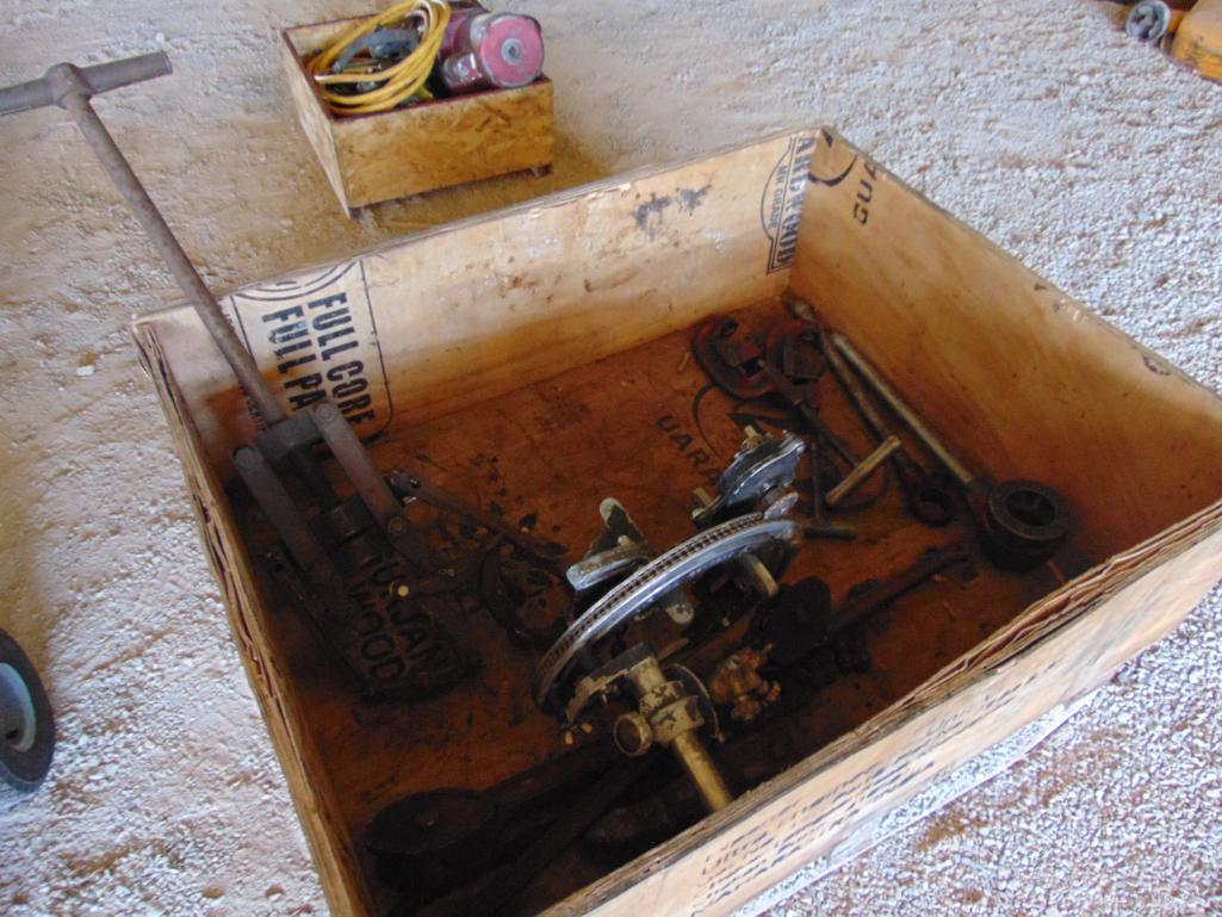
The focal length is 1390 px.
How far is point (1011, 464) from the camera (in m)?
1.937
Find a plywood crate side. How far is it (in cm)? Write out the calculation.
Position in the image: (497, 295)
Opposite edges: (185, 388), (795, 153)
Span in the image = √((795 − 185)² + (388 − 153)²) = 654 px
Real span ≈ 92.0 cm
Depth = focal length × real span / span in the image = 1390 × 92.0 / 654 = 195.5 cm
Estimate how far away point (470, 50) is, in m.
2.453
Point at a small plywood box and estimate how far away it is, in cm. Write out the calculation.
Position in the image: (416, 132)
Opposite edges: (298, 117), (550, 149)
Span in the image = √((550 − 298)² + (149 − 117)²) = 254 px
Real span ≈ 45.4 cm
Depth = focal length × real span / span in the image = 1390 × 45.4 / 254 = 248.4 cm
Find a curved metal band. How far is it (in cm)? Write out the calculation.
Position in the image: (661, 584)
Opposite edges: (535, 670), (785, 519)
Span in the image = √((785 − 535)² + (670 − 519)²) = 292 px
Real span ≈ 32.2 cm
Depth = focal length × real span / span in the image = 1390 × 32.2 / 292 = 153.3 cm
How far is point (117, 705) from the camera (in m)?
1.853
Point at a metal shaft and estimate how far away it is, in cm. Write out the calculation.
Position in the image: (161, 235)
Opposite edges: (54, 66), (277, 421)
Span in the image = √((277 − 54)² + (421 − 66)²) = 419 px
Real span ≈ 51.0 cm
Depth = focal length × real span / span in the image = 1390 × 51.0 / 419 = 169.2 cm
